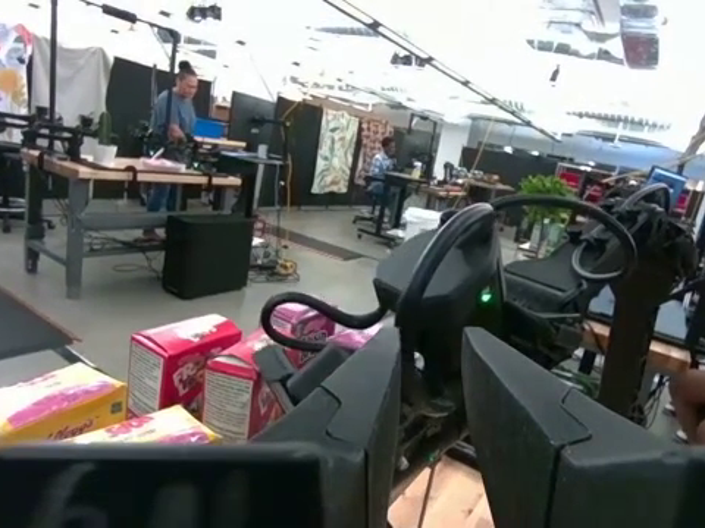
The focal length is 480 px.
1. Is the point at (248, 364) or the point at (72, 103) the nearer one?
Pretty sure it's the point at (248, 364).
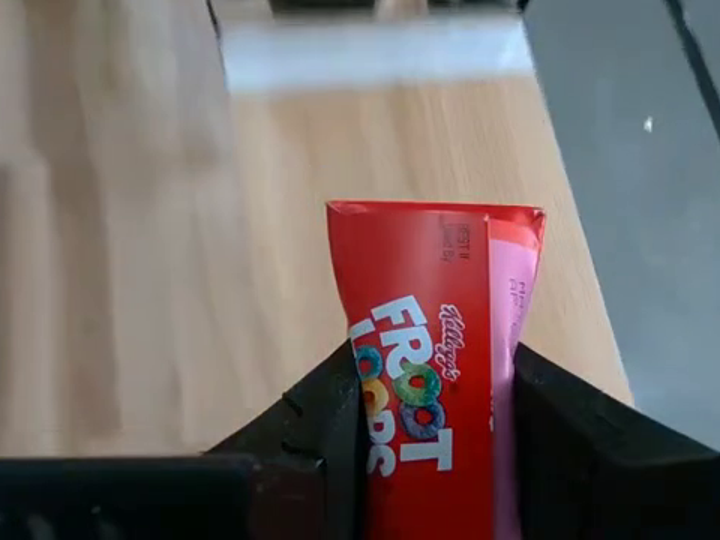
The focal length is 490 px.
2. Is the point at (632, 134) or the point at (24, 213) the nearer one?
Pretty sure it's the point at (24, 213).
